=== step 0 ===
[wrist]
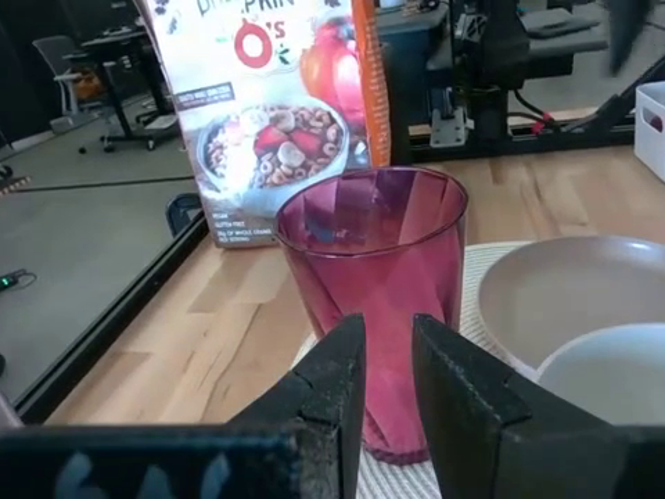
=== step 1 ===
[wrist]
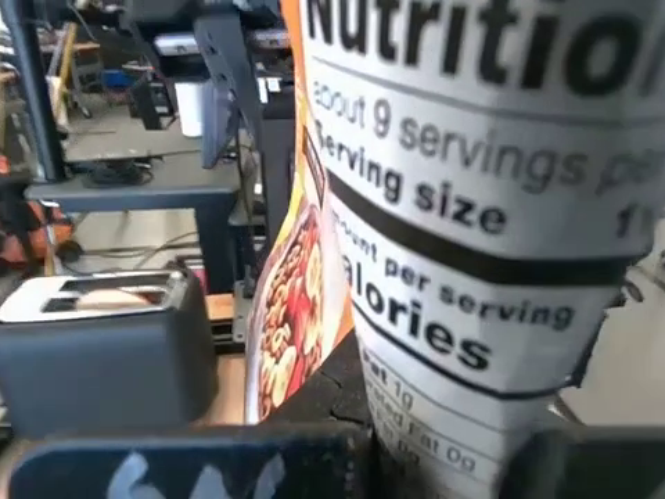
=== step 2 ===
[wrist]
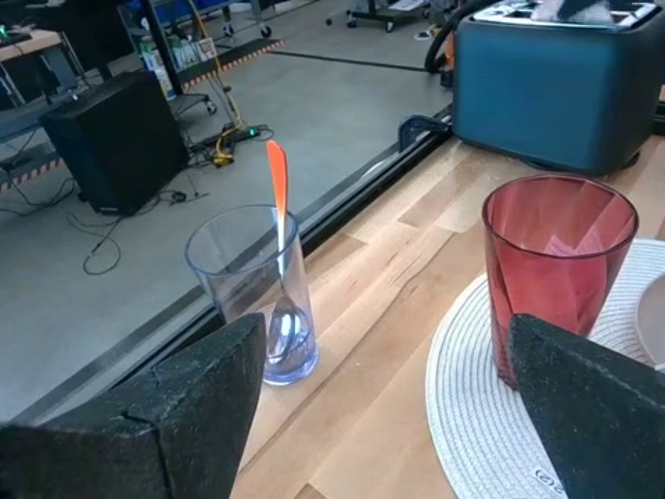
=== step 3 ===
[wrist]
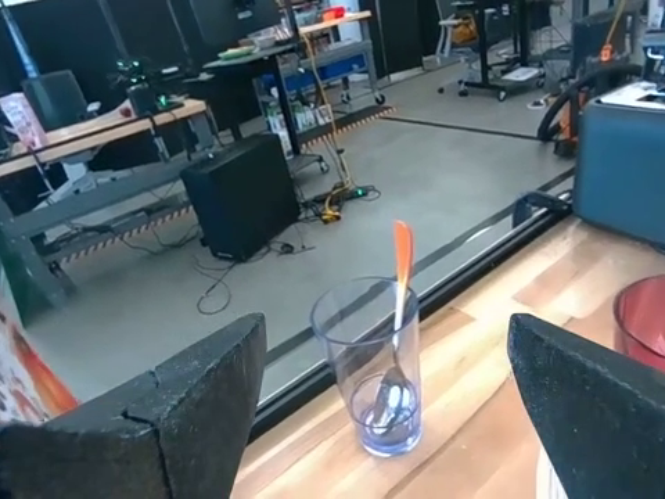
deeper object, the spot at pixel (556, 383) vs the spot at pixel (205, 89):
the spot at pixel (205, 89)
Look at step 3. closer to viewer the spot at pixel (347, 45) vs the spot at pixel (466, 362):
the spot at pixel (466, 362)
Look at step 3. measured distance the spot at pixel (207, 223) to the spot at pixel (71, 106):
138 cm
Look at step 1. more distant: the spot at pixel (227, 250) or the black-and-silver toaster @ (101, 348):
the spot at pixel (227, 250)
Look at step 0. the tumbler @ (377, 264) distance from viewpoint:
17 cm
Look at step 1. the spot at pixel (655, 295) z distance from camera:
235 cm
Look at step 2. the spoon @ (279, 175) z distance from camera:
34 cm
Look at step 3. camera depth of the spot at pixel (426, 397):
45 cm
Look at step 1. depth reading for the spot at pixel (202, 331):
60 cm
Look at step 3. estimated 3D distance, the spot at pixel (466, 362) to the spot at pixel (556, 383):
42 cm
